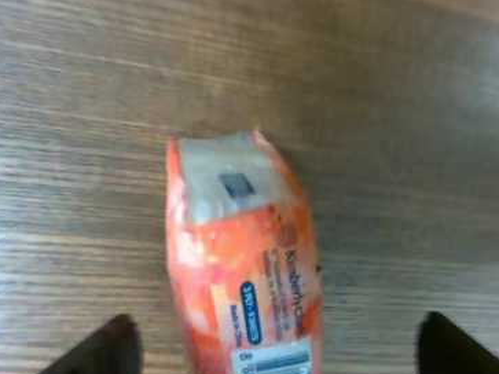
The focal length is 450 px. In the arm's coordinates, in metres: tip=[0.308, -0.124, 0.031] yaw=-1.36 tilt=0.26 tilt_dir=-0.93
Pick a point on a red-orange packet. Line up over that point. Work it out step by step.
Red-orange packet: pixel (242, 242)
Where the gripper would land: (276, 337)
Error right in the picture ≈ -0.007 m
Error up in the picture ≈ 0.022 m
Picture right, in the arm's axes = (cos(yaw), sin(yaw)) = (cos(-1.36), sin(-1.36)) = (0.209, -0.978)
Picture up, in the arm's axes = (-sin(yaw), cos(yaw)) = (0.978, 0.209)
Move = error right · picture right + error up · picture up = -0.007 · (0.209, -0.978) + 0.022 · (0.978, 0.209) = (0.020, 0.011) m
New position = tip + move = (0.308, -0.124) + (0.020, 0.011) = (0.328, -0.113) m
Length of the move = √(0.020² + 0.011²) = 0.023 m
Lined up before the move (within 0.02 m)? 0.023 ≥ 0.02, so no
